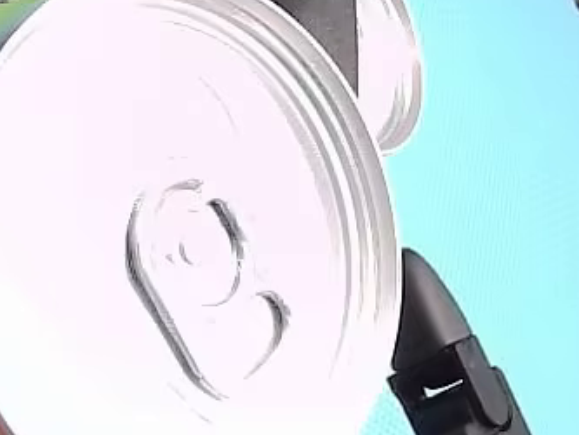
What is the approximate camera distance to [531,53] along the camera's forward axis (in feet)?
2.171

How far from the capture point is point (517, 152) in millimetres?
612

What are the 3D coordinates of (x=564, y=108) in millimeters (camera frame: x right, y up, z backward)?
(164, 64, -679)

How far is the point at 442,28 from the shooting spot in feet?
1.903

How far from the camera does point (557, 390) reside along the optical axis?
0.581 m

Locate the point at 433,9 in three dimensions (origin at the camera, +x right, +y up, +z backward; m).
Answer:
(0.073, 0.103, -0.578)

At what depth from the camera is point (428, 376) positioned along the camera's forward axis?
0.799 ft

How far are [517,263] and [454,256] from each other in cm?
6.3

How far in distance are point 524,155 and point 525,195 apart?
0.024 m

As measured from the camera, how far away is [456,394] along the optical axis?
240 mm

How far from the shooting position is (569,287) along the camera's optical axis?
0.624 meters

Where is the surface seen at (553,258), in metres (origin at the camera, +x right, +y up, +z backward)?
(0.142, -0.022, -0.616)

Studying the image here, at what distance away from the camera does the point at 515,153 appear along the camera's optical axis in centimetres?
61.1

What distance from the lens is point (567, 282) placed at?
623 millimetres
